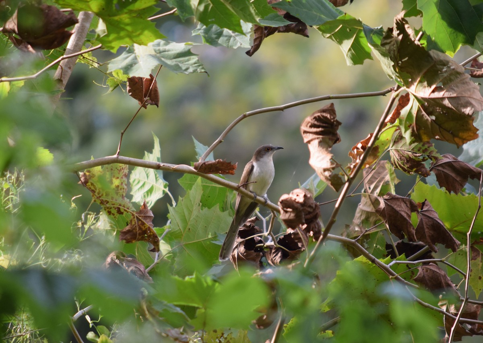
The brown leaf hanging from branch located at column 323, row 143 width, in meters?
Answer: Approximately 0.075 m.
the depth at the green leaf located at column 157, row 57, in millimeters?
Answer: Approximately 1507 mm.
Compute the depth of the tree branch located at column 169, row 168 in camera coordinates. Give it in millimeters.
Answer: Approximately 1472 mm.
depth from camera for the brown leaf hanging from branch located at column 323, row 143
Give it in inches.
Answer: Approximately 53.5 in.
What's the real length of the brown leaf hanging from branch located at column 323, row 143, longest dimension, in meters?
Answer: Approximately 0.171 m.
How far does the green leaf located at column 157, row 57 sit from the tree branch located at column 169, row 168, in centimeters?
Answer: Approximately 26.3 cm.
